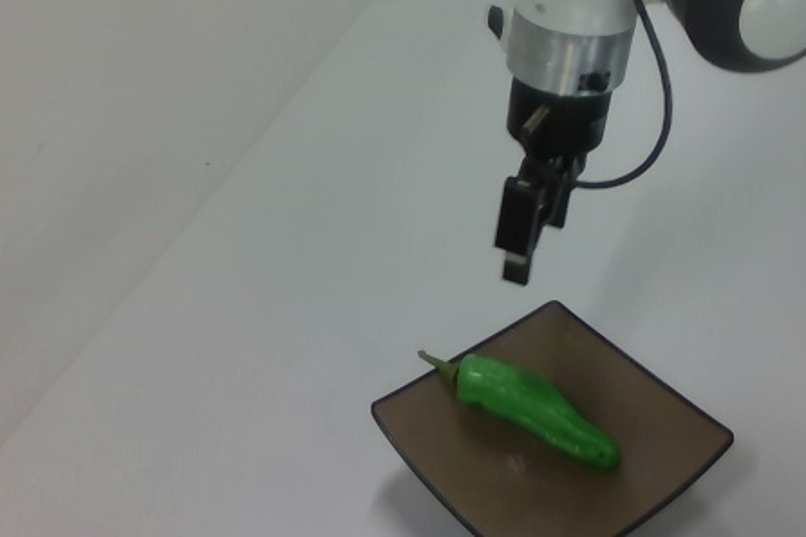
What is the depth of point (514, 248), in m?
0.817
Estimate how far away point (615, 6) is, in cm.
74.3
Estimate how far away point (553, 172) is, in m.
0.829
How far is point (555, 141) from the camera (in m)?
0.801
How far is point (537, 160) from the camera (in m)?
0.813
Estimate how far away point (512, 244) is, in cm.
81.8
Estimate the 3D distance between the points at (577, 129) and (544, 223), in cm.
8.0
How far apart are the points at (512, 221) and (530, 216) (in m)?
0.015
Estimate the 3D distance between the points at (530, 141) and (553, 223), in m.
0.144
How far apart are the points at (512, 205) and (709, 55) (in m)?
0.182
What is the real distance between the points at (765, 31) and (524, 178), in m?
0.213
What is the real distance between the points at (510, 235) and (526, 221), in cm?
3.3
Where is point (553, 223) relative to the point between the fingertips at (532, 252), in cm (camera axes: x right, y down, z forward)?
2.2, -2.3, 3.1
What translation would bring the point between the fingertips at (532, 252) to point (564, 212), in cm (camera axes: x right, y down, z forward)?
3.0, -3.2, 2.0
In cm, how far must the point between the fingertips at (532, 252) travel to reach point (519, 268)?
6.1
